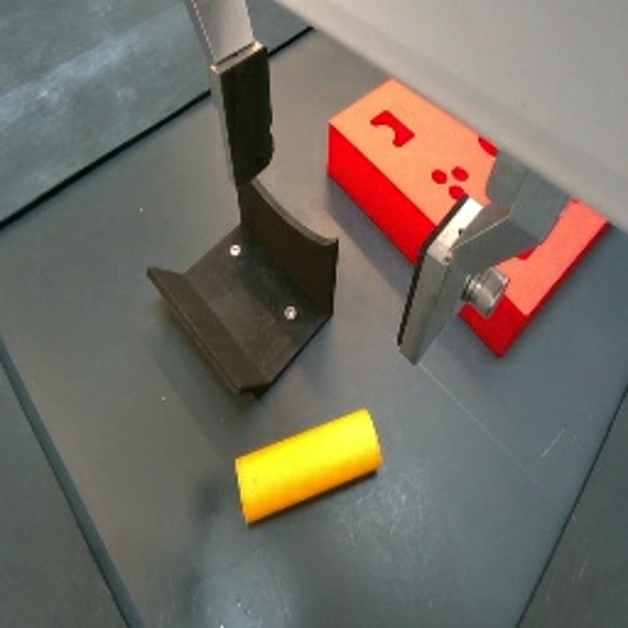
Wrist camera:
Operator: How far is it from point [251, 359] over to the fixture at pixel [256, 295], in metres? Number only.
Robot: 0.049
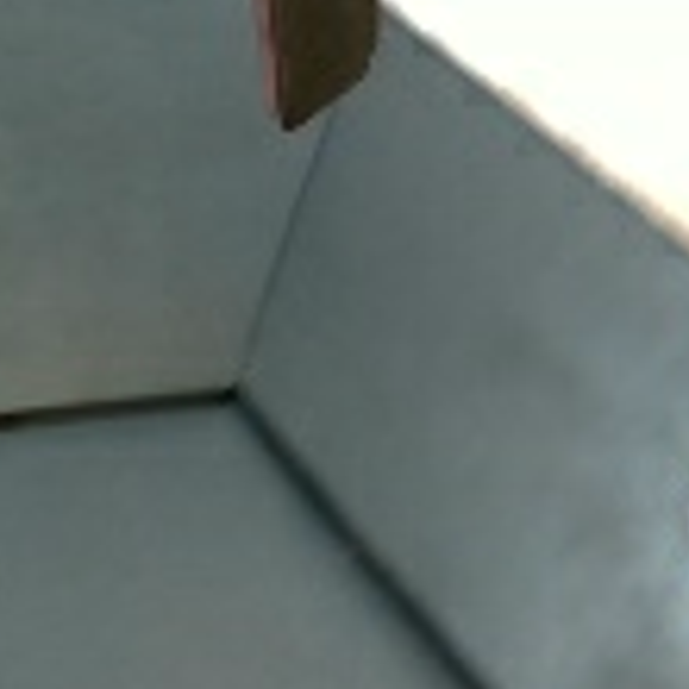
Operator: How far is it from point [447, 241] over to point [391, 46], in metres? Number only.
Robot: 0.126
